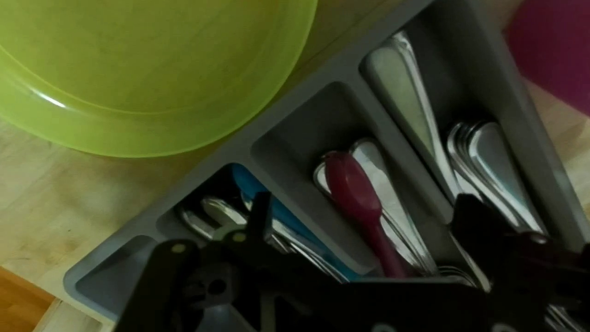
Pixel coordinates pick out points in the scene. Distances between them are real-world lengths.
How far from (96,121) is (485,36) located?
19.7 cm

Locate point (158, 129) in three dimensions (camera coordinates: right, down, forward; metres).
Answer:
(-0.078, -0.021, 0.190)

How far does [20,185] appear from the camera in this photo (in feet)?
0.679

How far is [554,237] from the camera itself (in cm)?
23.2

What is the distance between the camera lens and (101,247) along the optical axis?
7.14 inches

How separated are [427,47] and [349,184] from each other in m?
0.086

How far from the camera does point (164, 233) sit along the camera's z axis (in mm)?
178

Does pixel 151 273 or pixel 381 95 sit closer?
pixel 151 273

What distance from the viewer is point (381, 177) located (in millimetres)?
203

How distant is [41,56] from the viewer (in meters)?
0.172

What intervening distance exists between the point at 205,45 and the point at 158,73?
30 mm

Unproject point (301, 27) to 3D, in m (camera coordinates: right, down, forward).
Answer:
(0.002, -0.066, 0.160)

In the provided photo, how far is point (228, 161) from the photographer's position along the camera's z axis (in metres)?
0.162

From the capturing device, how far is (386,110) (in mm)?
178

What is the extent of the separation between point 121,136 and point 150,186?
41 mm

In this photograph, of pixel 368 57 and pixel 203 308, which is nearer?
pixel 203 308

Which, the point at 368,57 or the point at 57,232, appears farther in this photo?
the point at 57,232

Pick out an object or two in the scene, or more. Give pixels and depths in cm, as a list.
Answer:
- utensil holder (344, 71): 14.7 cm
- blue utensil (295, 223): 18.7 cm
